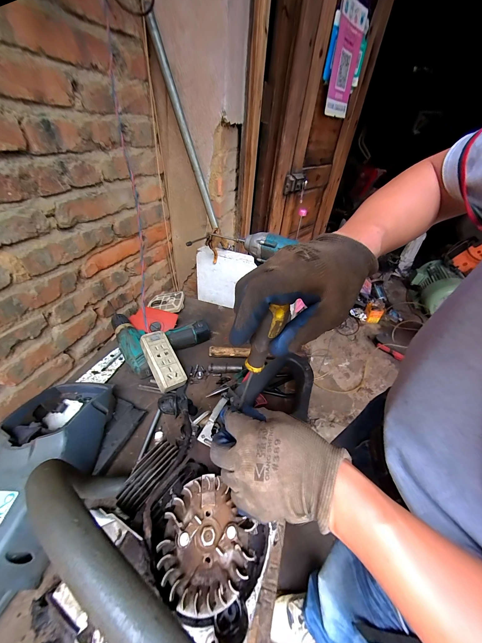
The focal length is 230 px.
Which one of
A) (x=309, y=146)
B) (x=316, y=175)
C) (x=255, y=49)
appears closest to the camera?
(x=255, y=49)

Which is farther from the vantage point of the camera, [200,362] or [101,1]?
[200,362]

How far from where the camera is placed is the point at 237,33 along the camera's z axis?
44.6cm

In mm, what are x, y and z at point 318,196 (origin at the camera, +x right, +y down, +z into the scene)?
(332, -536, 950)

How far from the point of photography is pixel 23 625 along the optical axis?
0.258 metres

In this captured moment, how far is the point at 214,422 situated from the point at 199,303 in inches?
17.07

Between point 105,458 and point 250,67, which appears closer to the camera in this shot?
point 105,458

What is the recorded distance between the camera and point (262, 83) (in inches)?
22.19

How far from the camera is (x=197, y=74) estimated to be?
1.450 ft

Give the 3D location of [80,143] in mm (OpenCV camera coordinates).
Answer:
(-292, -326, 413)

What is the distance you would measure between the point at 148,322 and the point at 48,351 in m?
0.207

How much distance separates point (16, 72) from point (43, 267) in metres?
0.281

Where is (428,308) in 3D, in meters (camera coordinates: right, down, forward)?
(1.243, -0.091, 1.472)

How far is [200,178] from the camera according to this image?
2.013ft

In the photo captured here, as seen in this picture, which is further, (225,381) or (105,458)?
(225,381)

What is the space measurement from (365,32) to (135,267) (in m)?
0.920

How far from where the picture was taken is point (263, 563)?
222 millimetres

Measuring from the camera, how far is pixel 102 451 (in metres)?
0.373

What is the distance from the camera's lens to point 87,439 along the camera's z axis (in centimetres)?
35.7

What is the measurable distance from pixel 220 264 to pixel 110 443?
523 mm

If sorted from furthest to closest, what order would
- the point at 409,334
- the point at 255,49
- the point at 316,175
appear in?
the point at 409,334 > the point at 316,175 > the point at 255,49

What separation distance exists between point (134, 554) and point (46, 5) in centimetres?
57.5

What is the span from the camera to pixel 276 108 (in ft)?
1.989
